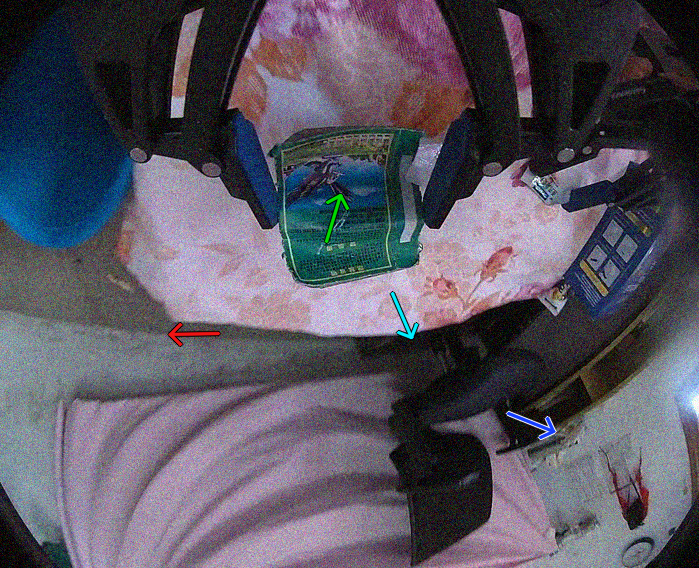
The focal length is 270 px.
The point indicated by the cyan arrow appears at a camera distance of 1.05 m.
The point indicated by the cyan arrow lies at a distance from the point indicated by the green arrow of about 1.00 m.
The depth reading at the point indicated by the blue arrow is 0.69 m.
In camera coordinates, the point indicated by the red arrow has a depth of 0.94 m.
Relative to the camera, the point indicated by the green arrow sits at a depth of 0.11 m.
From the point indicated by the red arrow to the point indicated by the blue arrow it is 1.58 m.
